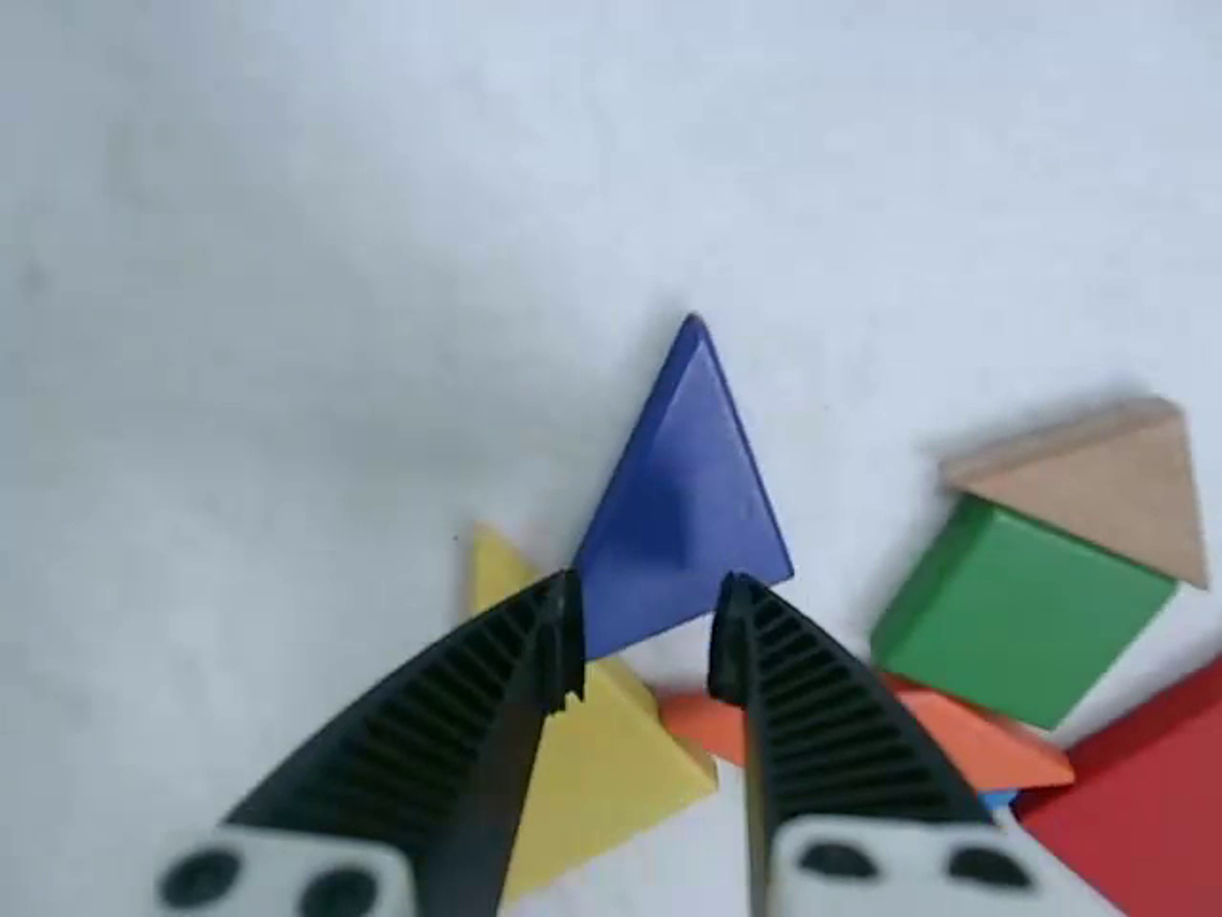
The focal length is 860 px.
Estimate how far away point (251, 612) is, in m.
0.161
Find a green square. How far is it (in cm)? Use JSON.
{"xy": [1024, 612], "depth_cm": 14.6}
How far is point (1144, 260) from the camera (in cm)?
12.7
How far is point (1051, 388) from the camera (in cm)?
13.6
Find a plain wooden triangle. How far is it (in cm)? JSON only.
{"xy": [1100, 478], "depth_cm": 13.6}
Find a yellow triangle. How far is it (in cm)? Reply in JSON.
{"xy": [594, 755], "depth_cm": 16.9}
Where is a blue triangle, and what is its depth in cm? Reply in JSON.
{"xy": [678, 490], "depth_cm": 14.4}
